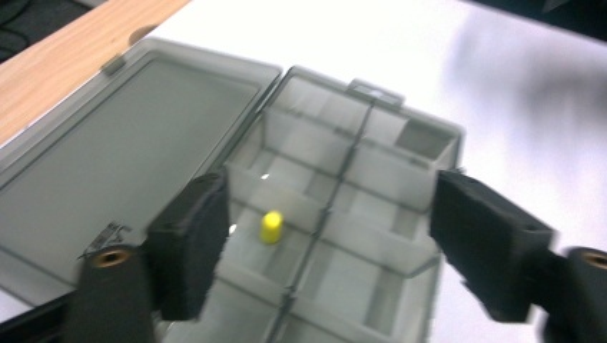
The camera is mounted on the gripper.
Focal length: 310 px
Any idea how far the yellow cap seen at [269, 227] is from pixel [70, 129]? Tell me briefly.
Answer:
Between the yellow cap seen at [269, 227] and pixel [70, 129], the distance is 168 mm.
Any idea how far pixel [534, 230] is from pixel [496, 63]? Tell me briefly.
Answer:
Between pixel [534, 230] and pixel [496, 63], the distance is 334 mm.
Any idea how far pixel [536, 269] is from pixel [215, 15]? Tell me briefly.
Answer:
Between pixel [536, 269] and pixel [215, 15], the distance is 347 mm.
Any idea how far pixel [295, 186] is from pixel [92, 135]? Tell me briefly.
Answer:
Between pixel [295, 186] and pixel [92, 135], the distance is 151 mm.
Where along the depth axis is pixel [536, 269], counting from the camera? Tell me briefly.
Answer:
Looking through the camera, pixel [536, 269] is about 67 mm away.
Estimate depth: pixel [92, 135]. Tell me briefly.
Answer:
The depth of pixel [92, 135] is 222 mm.
